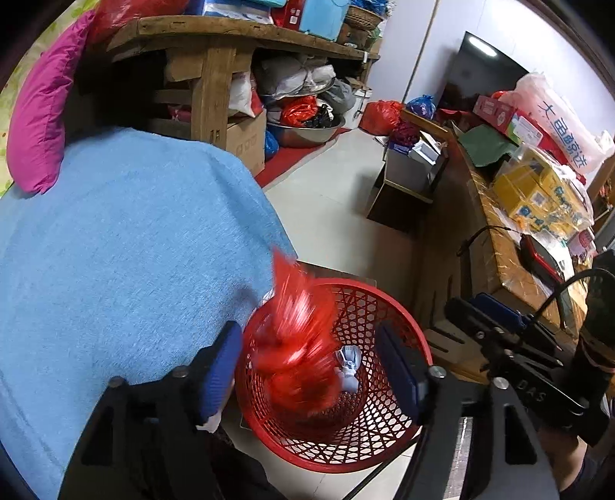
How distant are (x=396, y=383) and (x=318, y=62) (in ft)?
4.15

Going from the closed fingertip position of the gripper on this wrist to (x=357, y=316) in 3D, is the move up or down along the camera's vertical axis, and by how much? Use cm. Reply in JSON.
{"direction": "down", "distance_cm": 4.5}

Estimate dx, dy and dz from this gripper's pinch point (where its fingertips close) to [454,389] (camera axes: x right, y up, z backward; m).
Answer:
(0.049, -0.007, 0.071)

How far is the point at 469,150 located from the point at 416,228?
0.43m

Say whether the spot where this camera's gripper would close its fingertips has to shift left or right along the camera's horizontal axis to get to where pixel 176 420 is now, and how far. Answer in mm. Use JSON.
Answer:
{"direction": "left", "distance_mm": 37}

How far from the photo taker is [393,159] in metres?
0.92

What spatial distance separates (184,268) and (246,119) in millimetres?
711

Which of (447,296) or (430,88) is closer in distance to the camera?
(447,296)

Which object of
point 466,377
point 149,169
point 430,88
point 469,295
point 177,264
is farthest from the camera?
point 430,88

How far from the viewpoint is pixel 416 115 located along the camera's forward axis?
1.53 metres

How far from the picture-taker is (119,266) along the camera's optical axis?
0.604 feet

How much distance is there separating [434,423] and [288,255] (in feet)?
1.01

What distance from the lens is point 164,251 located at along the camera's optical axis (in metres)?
0.21

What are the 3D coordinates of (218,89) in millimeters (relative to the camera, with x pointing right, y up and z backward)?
(-213, 424, -430)

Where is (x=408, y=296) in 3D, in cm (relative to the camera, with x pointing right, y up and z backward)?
(29.7, -9.6, -64.6)

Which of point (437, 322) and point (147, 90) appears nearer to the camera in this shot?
point (437, 322)

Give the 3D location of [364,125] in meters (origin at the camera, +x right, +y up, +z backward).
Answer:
(0.459, 1.097, -1.611)

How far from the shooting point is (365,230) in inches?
36.15

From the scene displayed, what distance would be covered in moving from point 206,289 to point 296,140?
1.15 meters

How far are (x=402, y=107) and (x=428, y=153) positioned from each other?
0.56 metres

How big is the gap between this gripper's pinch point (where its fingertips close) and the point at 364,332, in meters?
0.25

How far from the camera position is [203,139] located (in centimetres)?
49.7

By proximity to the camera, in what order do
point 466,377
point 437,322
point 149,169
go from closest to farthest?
point 149,169
point 437,322
point 466,377

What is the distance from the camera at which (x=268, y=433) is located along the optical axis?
19.0 cm

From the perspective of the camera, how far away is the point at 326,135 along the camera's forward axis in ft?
3.98

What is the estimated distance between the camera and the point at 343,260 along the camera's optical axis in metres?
0.80
